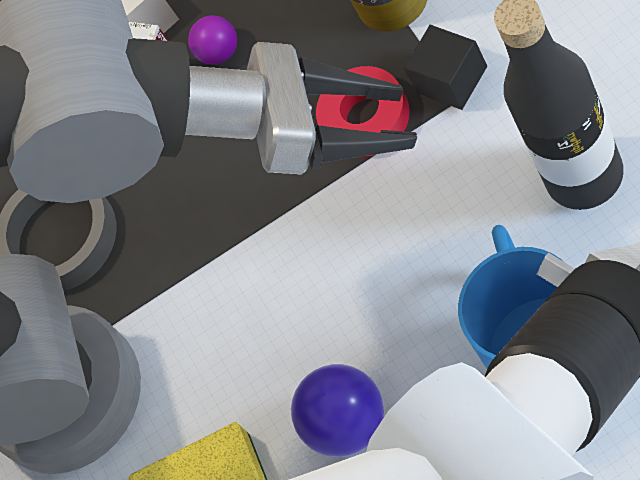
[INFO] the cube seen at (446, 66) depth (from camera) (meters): 1.42
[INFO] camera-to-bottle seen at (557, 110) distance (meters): 1.25
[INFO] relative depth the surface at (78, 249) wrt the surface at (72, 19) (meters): 0.35
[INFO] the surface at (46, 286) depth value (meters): 1.36
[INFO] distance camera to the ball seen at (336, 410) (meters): 1.30
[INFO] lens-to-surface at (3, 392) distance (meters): 1.30
